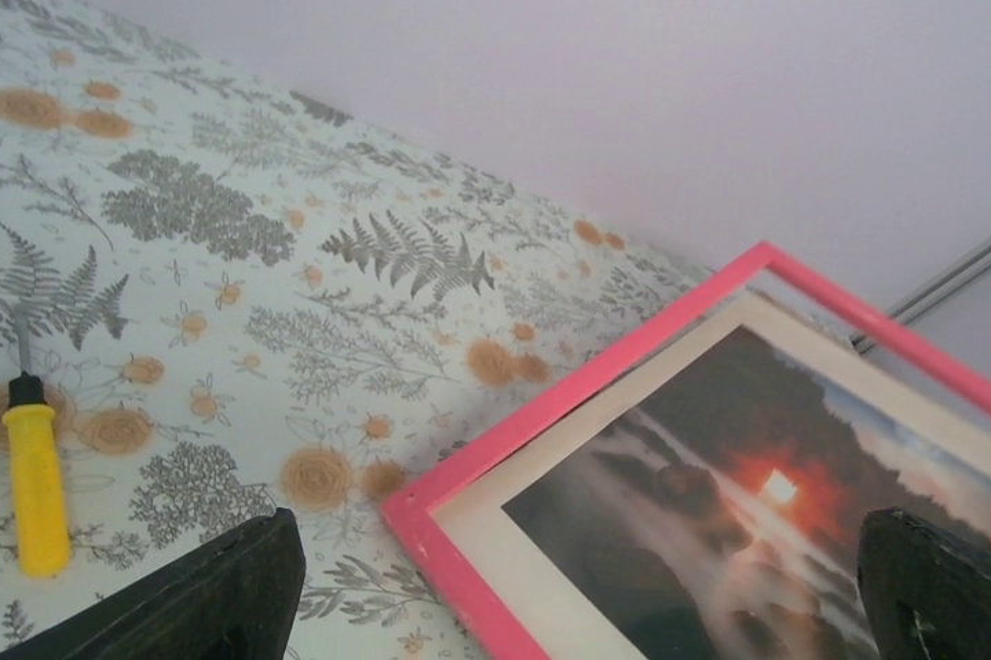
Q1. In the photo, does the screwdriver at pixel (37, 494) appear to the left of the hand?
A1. Yes

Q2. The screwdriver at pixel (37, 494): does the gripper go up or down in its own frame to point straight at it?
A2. Move down.

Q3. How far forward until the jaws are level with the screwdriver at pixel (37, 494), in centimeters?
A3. 13.6 cm ahead.

